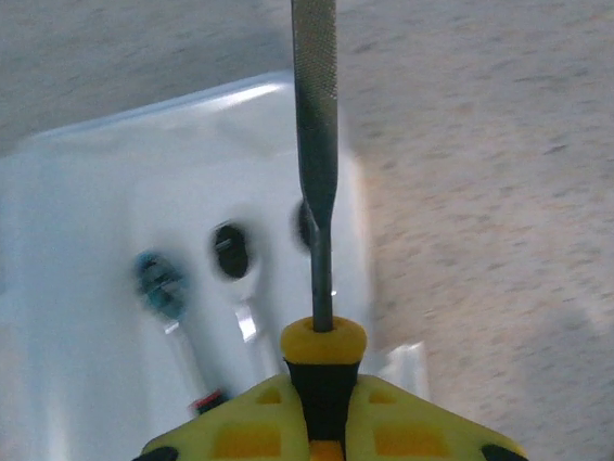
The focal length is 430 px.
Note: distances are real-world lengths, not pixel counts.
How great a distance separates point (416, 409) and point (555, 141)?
6.25 inches

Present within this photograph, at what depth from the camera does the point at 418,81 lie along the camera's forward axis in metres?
0.204

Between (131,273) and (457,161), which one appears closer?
(457,161)

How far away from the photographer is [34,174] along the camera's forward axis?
0.635 ft

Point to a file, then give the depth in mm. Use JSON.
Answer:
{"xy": [315, 109], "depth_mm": 76}

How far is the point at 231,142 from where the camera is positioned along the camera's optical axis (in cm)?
22.3

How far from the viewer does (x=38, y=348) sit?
0.190m

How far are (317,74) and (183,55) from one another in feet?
0.670

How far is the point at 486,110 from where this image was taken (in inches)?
7.59

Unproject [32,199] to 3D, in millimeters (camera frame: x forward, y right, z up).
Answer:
(194, -123, 14)

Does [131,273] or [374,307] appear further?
[131,273]

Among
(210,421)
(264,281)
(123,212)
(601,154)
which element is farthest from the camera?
(123,212)

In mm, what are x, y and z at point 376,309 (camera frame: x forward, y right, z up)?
(207, 34, -39)

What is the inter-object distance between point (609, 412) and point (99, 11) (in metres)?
0.351

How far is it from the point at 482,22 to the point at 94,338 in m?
0.247

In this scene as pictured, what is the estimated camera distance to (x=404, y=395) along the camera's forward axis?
0.257ft

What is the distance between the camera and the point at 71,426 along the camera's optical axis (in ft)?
0.648

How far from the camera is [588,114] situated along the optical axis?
0.585 ft
